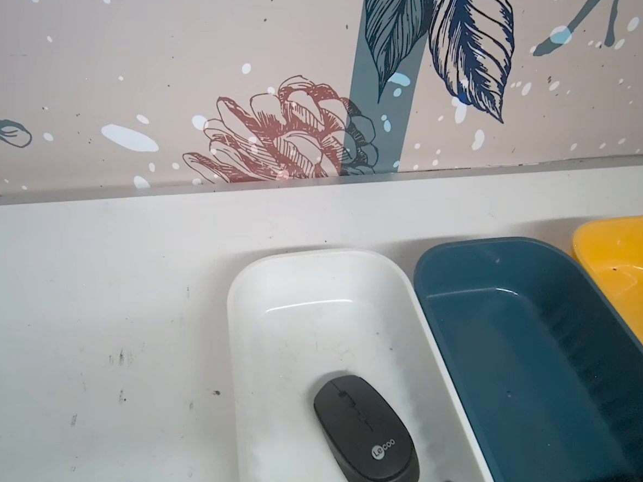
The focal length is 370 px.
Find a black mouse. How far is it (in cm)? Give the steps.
Location: (369, 440)
Edge pixels: (334, 456), (401, 421)
Size in the image = sqrt((401 - 334)^2 + (456 - 421)^2) = 76 px
True size: about 5.8 cm
Distance from the camera = focal length * true size / size in the image = 370 * 5.8 / 76 = 28.2 cm
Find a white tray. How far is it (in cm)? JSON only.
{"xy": [326, 314], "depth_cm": 37.9}
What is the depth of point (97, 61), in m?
0.40
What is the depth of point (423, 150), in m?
0.54
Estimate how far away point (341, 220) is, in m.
0.46
